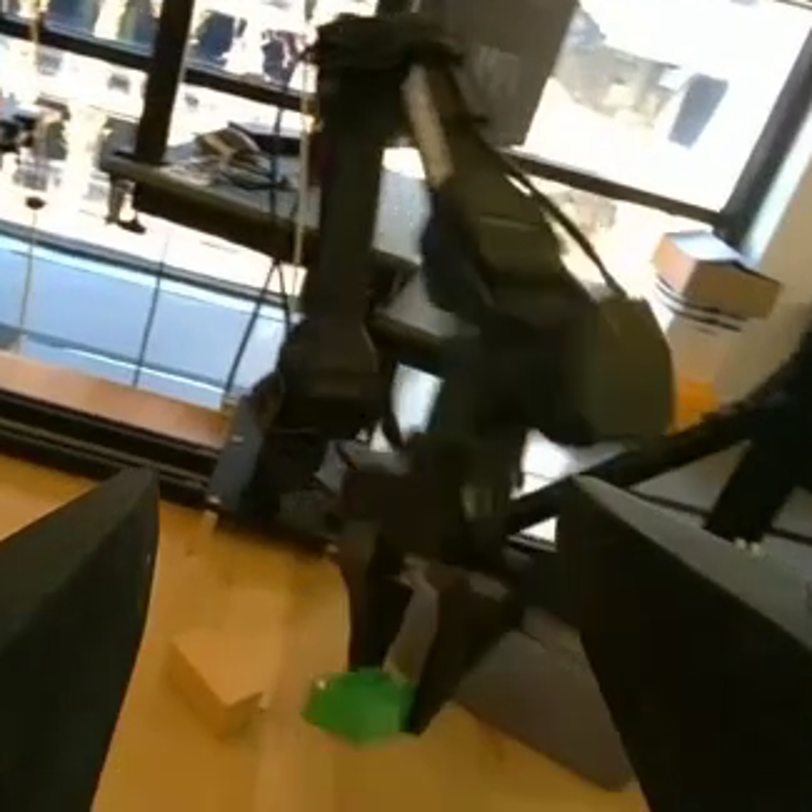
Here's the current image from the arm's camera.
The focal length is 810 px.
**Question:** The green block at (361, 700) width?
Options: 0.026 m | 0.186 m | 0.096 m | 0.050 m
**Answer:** 0.050 m

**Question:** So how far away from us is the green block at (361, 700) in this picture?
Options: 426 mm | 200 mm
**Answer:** 426 mm

